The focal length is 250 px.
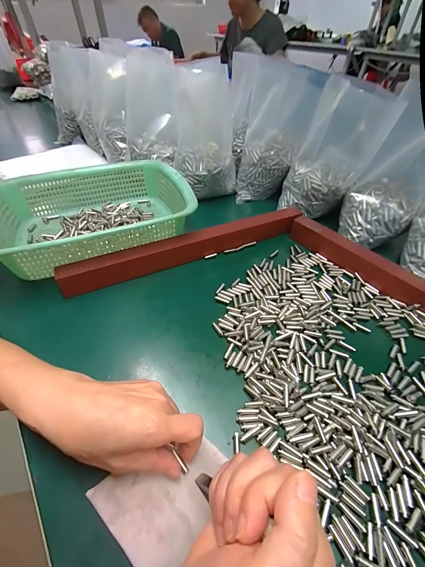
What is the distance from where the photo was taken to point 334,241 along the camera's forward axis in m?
0.393

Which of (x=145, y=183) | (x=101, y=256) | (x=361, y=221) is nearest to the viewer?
(x=101, y=256)

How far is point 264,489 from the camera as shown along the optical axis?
0.424 ft

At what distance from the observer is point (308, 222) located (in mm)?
426

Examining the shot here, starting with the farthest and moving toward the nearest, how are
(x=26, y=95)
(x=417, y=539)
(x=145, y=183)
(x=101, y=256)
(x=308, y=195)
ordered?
(x=26, y=95)
(x=145, y=183)
(x=308, y=195)
(x=101, y=256)
(x=417, y=539)

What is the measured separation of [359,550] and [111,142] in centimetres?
76.5

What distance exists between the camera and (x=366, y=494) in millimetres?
202

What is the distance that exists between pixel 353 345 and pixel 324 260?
0.153m

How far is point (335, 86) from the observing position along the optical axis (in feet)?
1.289

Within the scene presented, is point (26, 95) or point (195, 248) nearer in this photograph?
point (195, 248)

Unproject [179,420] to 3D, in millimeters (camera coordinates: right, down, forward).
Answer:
(-26, 105, 193)

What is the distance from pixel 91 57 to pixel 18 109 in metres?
0.831

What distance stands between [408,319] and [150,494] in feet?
1.137

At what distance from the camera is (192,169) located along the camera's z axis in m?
0.496

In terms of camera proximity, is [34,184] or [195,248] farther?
[34,184]

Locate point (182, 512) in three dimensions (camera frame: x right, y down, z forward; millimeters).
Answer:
(-23, 177, 194)

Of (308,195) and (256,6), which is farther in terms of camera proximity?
(256,6)

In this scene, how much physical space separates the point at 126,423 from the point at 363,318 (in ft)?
0.990

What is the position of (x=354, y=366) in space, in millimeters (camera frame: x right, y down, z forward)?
(157, 92, 278)

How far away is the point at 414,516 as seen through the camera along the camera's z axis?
7.59 inches

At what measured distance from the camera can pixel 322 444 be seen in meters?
0.221

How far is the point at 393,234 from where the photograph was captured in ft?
1.276

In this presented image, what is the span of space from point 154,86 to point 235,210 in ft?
0.954
